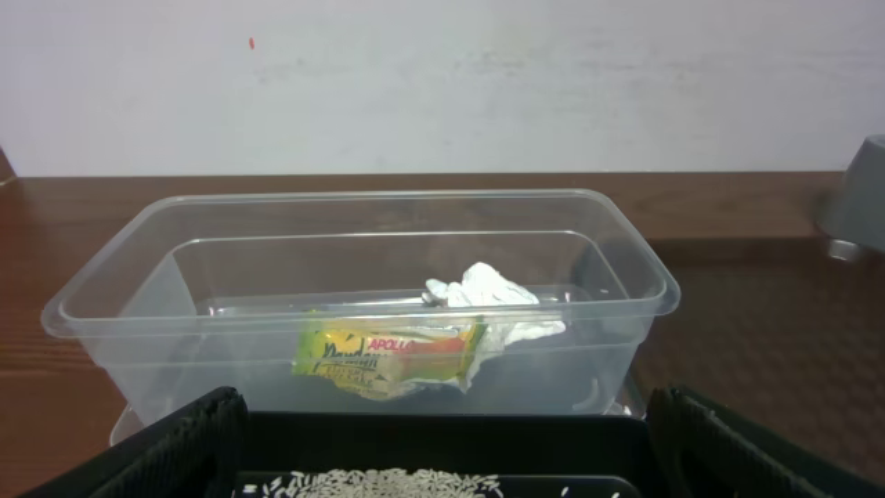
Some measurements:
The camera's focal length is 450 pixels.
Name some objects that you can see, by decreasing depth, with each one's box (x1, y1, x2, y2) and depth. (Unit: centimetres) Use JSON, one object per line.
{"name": "clear plastic container", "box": [43, 190, 680, 423], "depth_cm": 33.7}
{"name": "white crumpled tissue", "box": [422, 261, 566, 383], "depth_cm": 33.3}
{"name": "black tray", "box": [236, 412, 668, 498], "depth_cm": 24.3}

